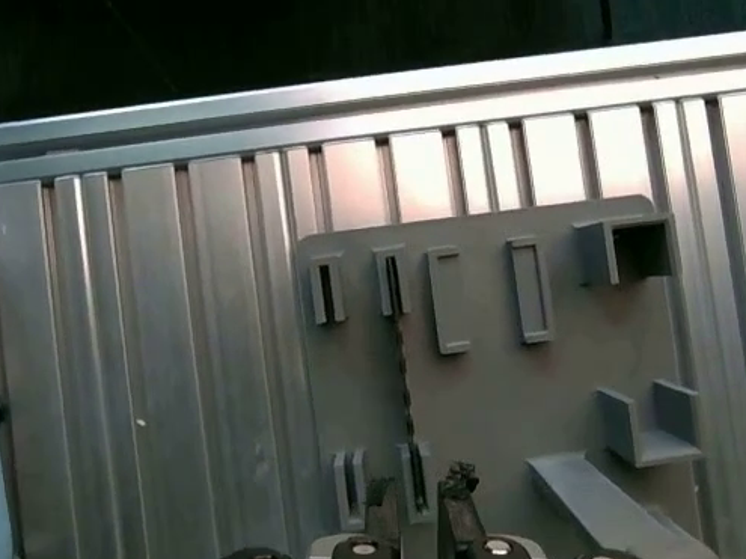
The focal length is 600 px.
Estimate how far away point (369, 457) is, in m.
0.34
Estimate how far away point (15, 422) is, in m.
0.34
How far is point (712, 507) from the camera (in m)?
0.34
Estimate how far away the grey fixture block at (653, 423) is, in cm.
31.0
